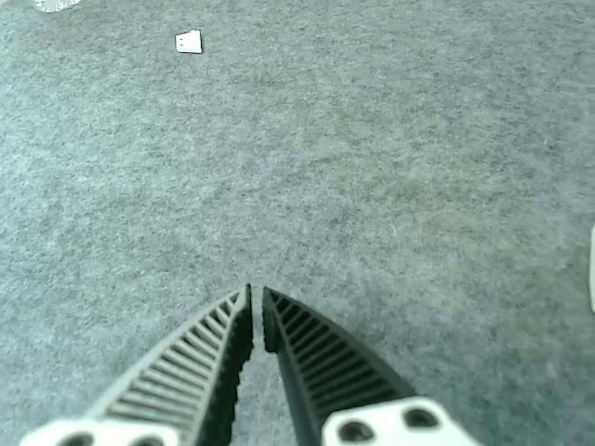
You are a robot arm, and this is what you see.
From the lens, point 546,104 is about 24.6 cm away.
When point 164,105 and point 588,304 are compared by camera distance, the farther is point 164,105.
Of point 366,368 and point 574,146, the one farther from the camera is point 574,146.
